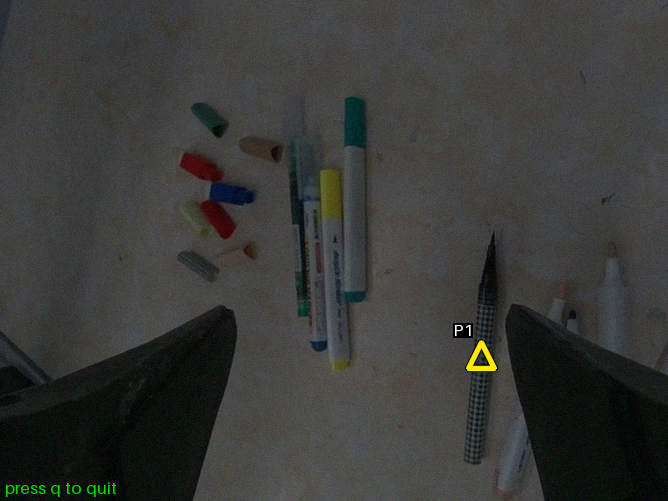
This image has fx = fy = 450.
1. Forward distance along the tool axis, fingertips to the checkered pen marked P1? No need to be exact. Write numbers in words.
Three centimetres.
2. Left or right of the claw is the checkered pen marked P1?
Right.
